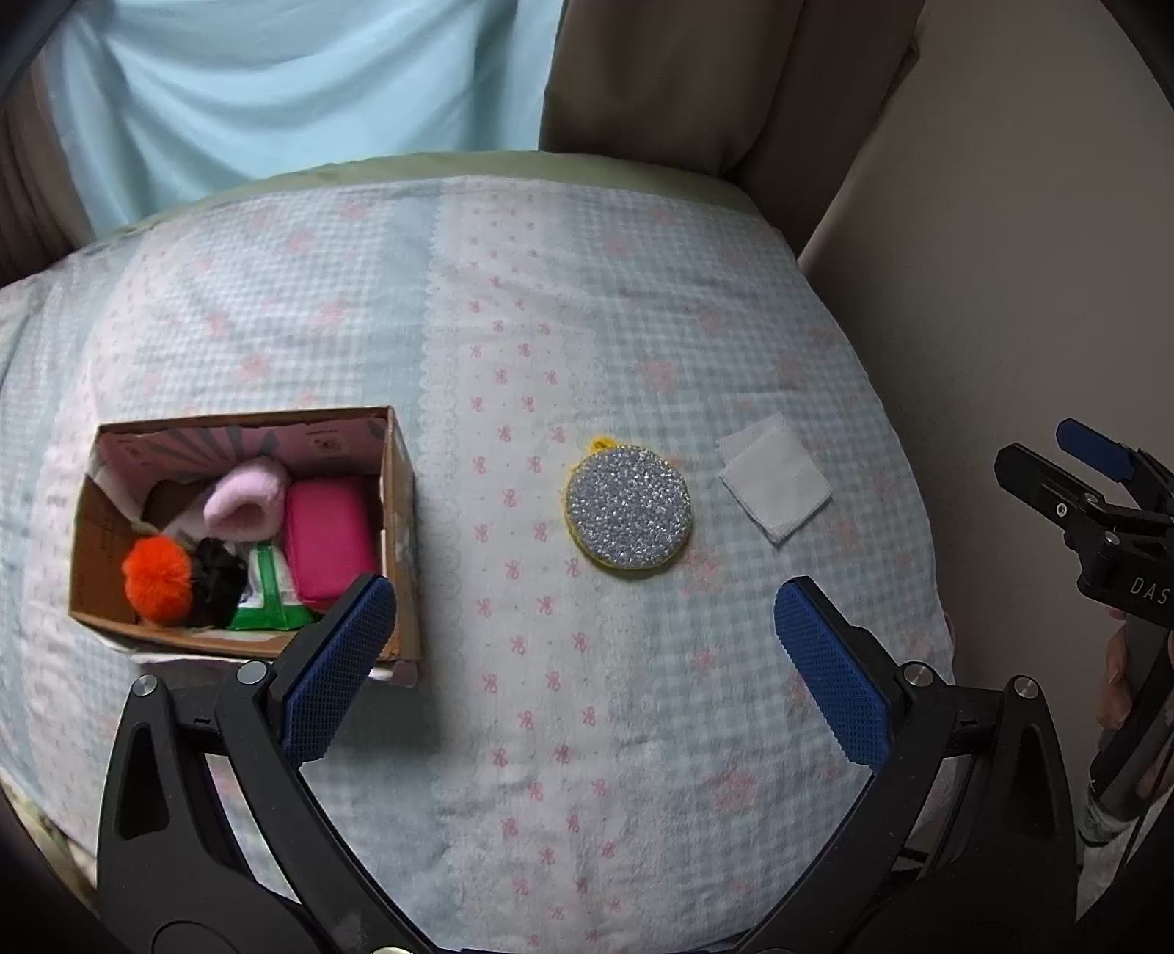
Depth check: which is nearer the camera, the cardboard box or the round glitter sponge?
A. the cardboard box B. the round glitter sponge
A

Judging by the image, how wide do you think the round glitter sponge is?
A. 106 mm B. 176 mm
A

